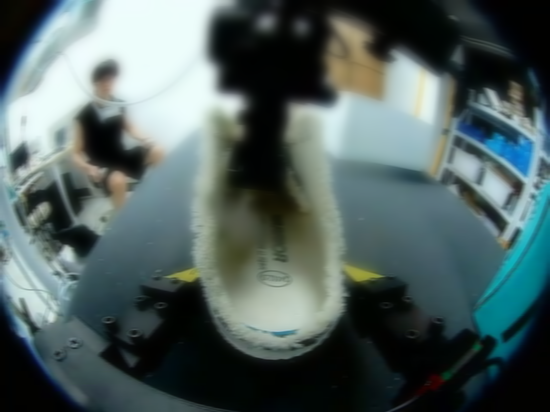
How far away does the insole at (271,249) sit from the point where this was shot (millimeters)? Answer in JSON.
{"result_mm": 107}
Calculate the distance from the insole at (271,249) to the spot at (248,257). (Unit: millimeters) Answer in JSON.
{"result_mm": 14}
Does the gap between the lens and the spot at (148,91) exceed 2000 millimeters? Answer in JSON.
{"result": false}
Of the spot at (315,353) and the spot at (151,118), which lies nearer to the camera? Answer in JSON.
{"result": "spot at (315,353)"}
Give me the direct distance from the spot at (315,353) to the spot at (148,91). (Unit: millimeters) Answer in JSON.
{"result_mm": 1854}
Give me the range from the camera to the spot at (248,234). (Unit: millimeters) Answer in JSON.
{"result_mm": 114}
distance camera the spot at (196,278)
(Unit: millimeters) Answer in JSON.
{"result_mm": 87}
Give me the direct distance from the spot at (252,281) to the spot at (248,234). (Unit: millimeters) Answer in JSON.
{"result_mm": 33}
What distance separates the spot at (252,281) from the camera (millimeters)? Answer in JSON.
{"result_mm": 89}
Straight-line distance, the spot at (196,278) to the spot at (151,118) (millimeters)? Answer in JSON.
{"result_mm": 1762}
